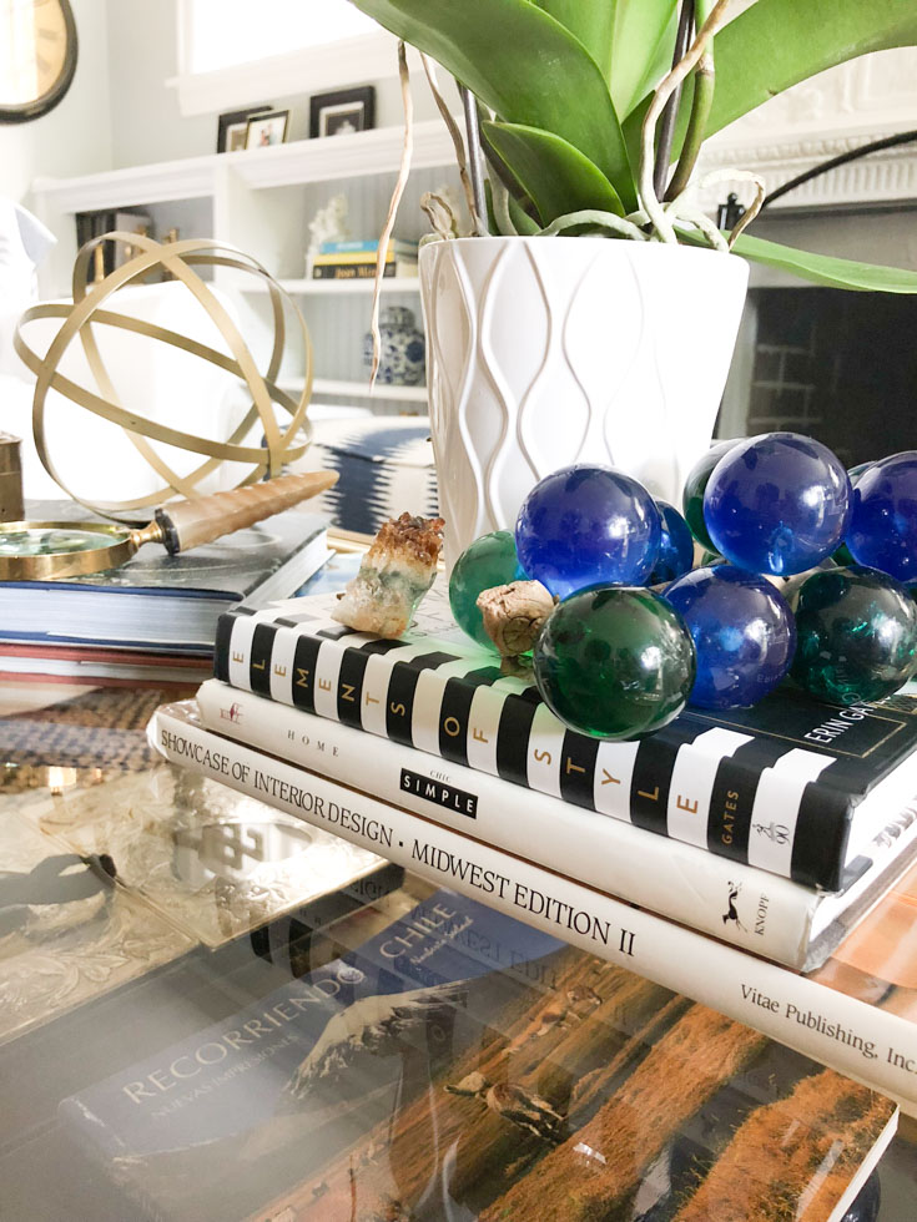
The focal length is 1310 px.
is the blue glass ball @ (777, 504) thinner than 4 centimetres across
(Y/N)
N
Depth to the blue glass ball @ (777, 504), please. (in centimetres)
It's 52.2 centimetres away.
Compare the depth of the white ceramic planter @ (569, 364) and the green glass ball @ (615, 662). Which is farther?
The white ceramic planter is further.
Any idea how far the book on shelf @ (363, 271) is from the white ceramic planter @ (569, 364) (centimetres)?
The distance is about 231.5 centimetres.
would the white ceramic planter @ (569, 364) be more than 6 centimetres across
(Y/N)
Y
